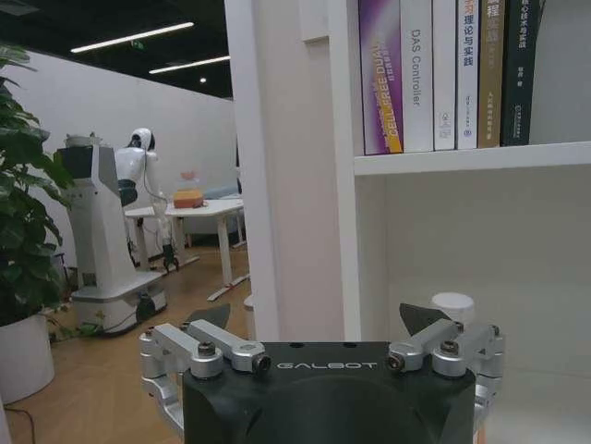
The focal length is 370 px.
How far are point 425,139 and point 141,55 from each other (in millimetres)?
6536

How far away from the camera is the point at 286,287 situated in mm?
694

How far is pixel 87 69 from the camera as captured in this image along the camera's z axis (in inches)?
150.93

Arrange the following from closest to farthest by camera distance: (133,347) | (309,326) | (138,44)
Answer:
(309,326), (133,347), (138,44)

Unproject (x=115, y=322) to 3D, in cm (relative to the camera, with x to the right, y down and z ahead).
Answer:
(-120.2, 64.0, 240.3)

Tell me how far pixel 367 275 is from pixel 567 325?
342mm

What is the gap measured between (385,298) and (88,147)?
2.33 m

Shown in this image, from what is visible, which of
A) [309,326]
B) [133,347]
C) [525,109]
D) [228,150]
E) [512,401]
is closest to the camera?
[525,109]

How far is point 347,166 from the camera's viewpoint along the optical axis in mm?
359

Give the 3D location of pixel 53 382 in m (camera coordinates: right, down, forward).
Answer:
(-1.322, 0.849, 1.956)

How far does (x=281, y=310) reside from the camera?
0.70m

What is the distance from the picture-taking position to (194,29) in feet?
20.29

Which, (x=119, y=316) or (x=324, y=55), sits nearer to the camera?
(x=324, y=55)

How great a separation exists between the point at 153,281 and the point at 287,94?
2.45 metres

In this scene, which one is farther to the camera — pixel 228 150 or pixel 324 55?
pixel 228 150

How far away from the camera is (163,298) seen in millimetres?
2839

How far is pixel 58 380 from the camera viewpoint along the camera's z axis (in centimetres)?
197.0

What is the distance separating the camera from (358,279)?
380mm

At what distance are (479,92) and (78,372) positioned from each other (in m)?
2.38

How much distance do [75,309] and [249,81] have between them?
240.3cm

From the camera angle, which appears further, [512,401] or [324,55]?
[324,55]

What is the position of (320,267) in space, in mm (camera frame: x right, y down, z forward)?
(45, 75, 663)

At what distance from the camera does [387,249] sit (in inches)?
23.57
